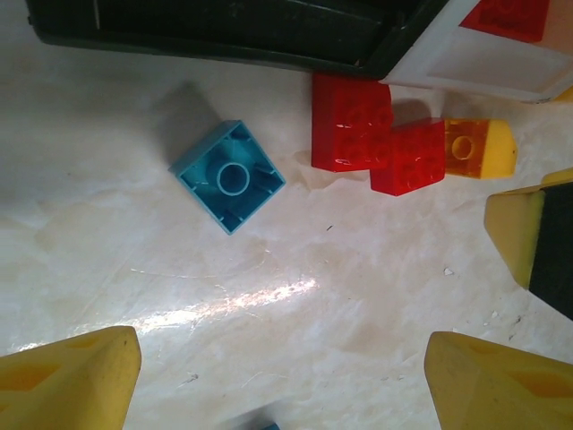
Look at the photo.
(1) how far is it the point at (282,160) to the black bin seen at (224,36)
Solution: ~0.067 m
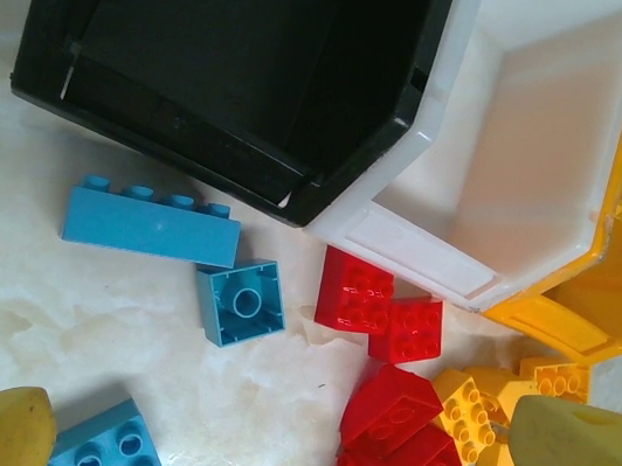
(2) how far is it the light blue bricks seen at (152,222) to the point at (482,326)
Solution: ~0.231 m
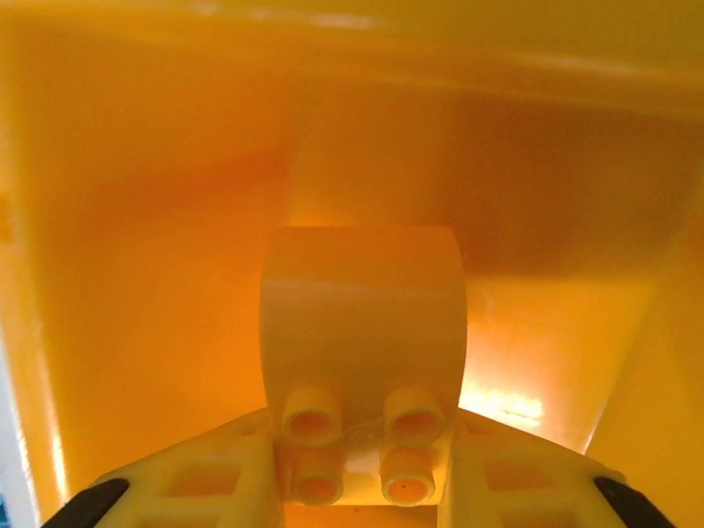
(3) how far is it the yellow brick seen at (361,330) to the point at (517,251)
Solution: ~0.059 m
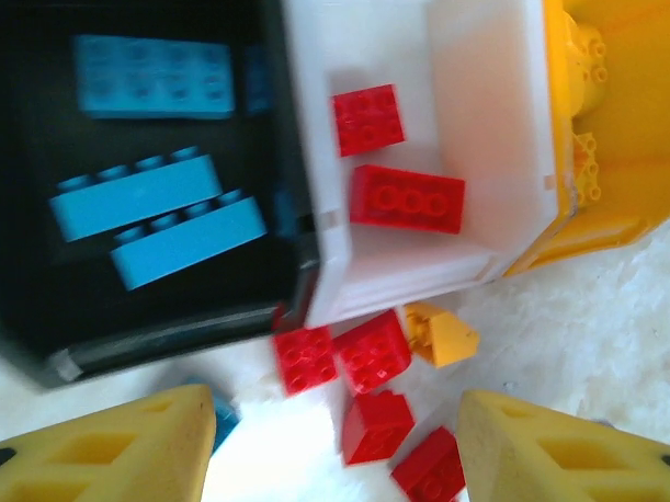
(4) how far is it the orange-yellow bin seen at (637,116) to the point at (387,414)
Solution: ~0.245 m
